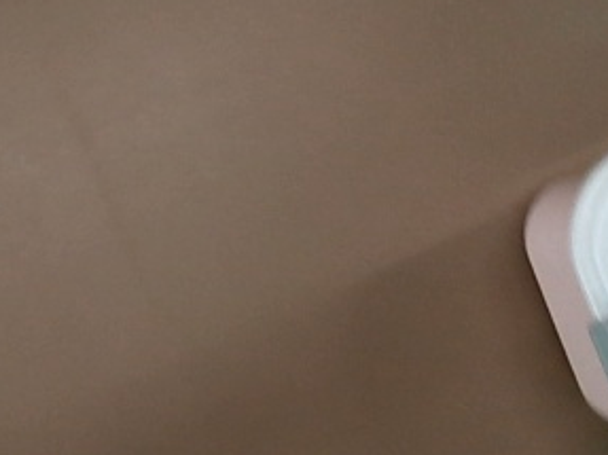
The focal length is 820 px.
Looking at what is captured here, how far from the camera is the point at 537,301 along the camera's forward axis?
591mm

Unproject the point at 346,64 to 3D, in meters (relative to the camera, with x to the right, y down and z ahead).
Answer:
(0.027, -0.109, 0.560)

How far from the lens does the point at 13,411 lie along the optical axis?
0.538 meters

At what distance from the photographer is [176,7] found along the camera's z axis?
1.771ft

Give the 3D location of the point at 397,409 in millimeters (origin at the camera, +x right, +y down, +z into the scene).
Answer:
(64, 127, 581)

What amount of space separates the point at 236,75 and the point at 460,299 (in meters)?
0.217

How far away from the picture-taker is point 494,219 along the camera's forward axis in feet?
1.909

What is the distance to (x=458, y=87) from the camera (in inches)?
22.54

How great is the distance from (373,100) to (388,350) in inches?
6.73

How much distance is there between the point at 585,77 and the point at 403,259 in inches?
6.87

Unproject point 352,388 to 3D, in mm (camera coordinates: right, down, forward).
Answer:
(33, 112, 575)

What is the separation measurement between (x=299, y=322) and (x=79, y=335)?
0.150 meters

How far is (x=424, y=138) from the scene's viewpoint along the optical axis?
0.571 metres

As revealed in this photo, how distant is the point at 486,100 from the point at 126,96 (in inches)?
9.55

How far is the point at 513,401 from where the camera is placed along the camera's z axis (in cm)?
59.3

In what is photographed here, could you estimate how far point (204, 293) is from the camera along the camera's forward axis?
55.4 centimetres

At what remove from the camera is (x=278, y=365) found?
566 millimetres

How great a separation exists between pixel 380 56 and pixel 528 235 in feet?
0.511
